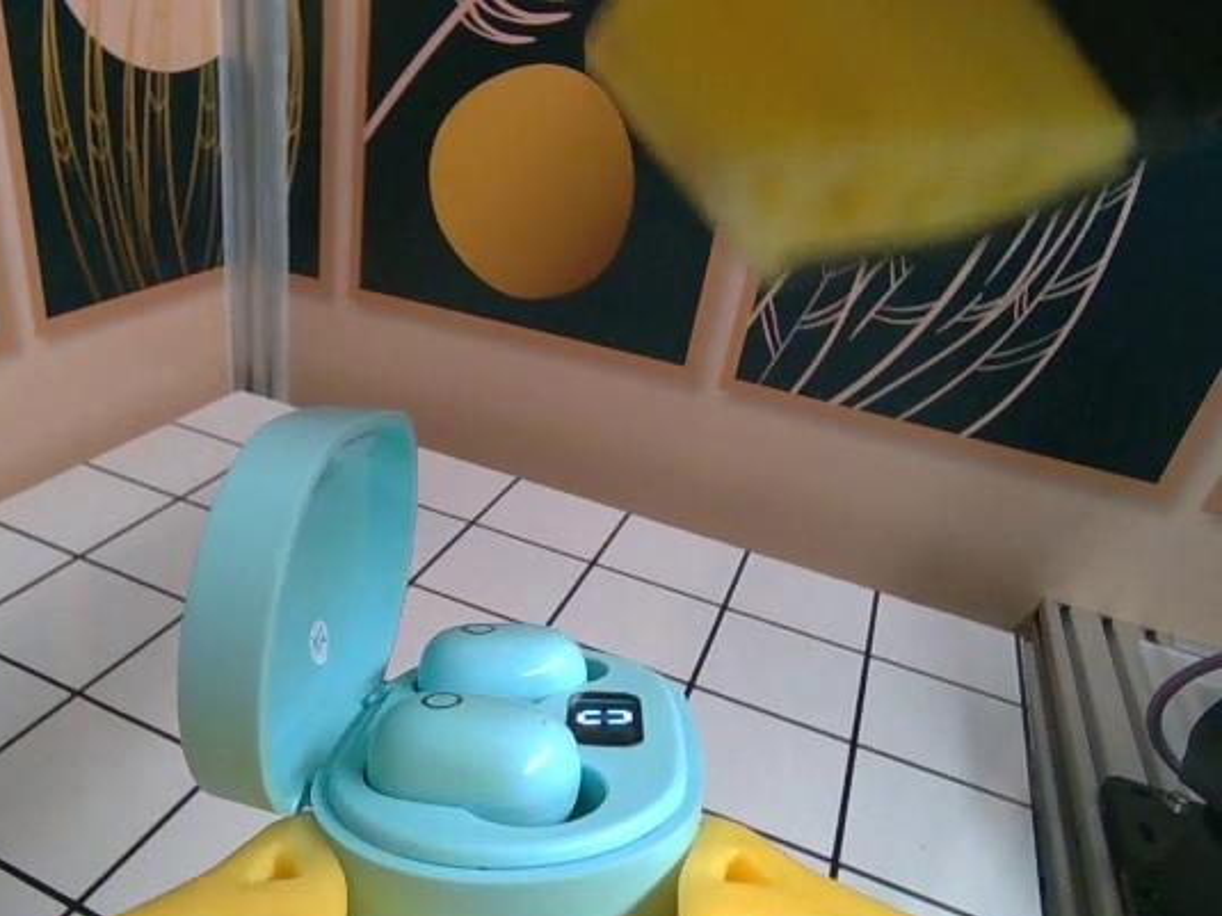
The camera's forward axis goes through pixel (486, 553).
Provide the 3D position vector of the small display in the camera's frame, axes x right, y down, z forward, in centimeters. 1.2, 1.7, 9.4
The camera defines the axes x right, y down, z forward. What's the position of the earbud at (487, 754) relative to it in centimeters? 0.0, 1.7, 7.8
